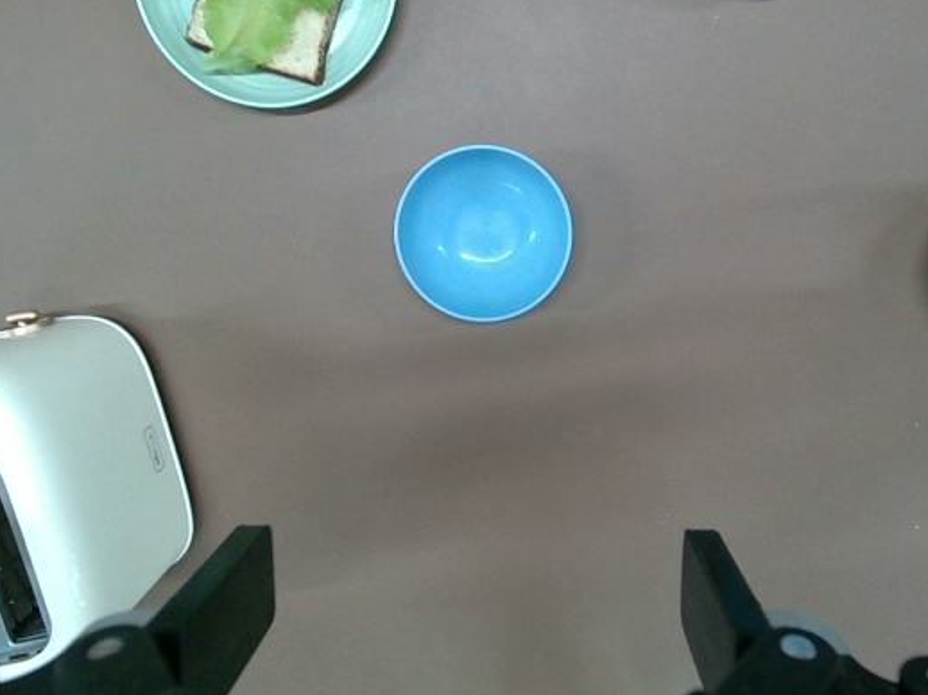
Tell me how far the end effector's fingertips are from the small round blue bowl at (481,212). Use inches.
16.4
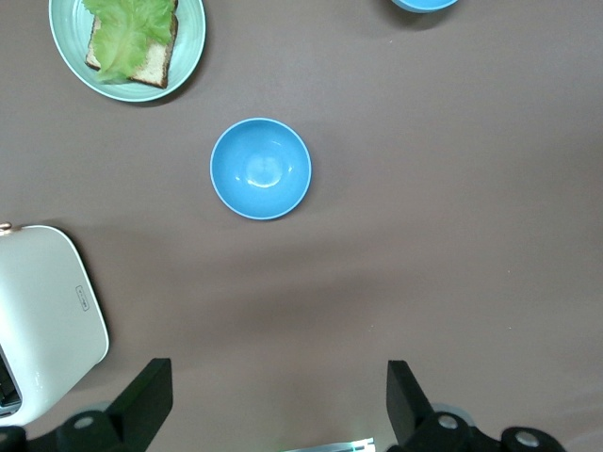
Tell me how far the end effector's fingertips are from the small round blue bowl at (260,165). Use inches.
15.6
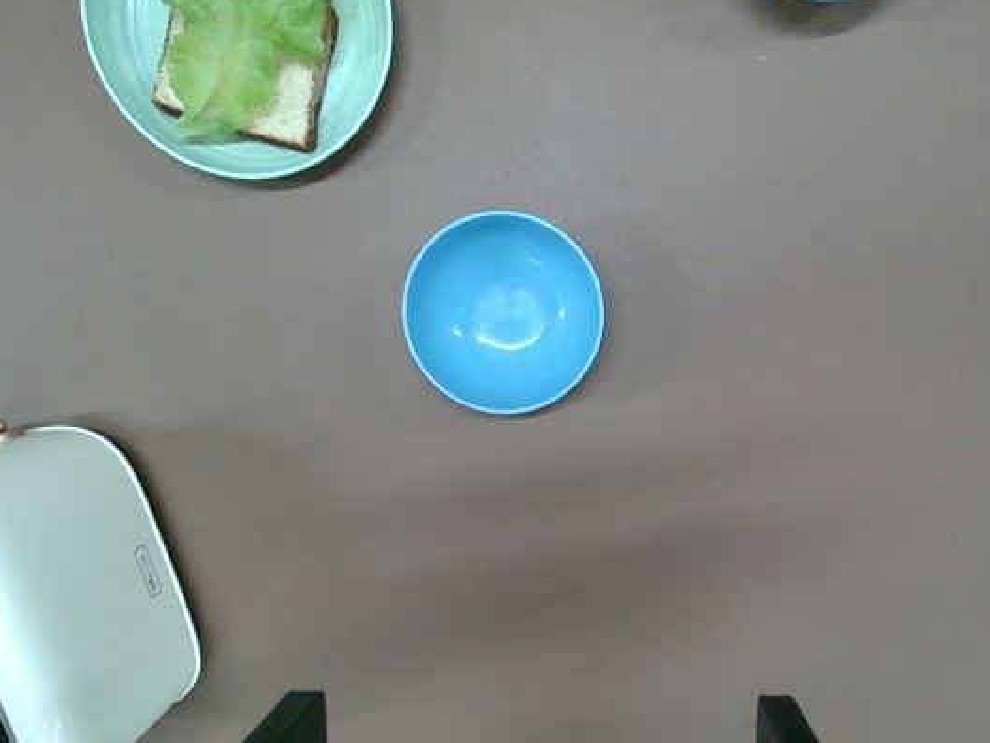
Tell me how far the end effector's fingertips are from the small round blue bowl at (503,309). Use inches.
15.6
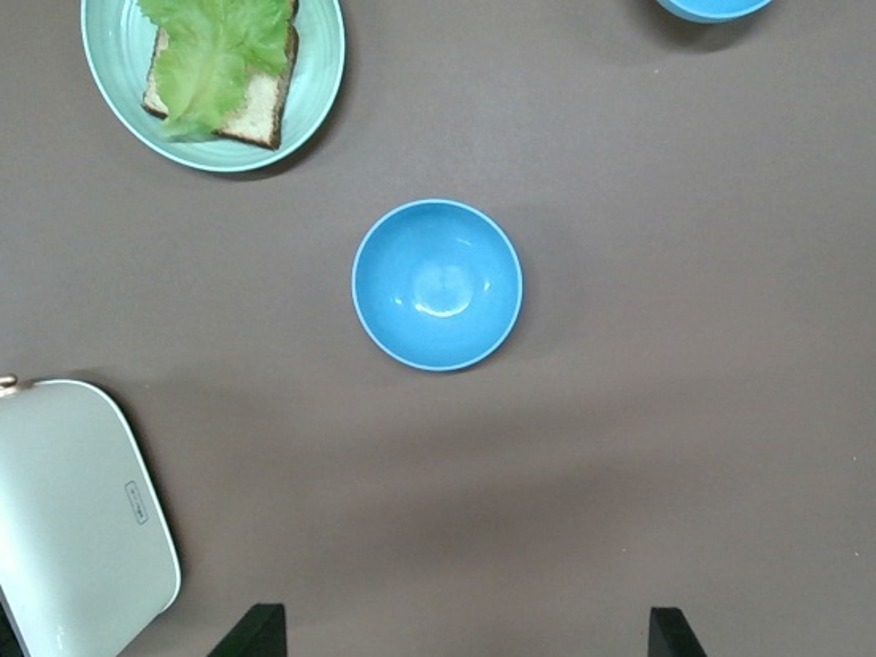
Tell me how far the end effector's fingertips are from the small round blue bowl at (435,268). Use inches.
15.6
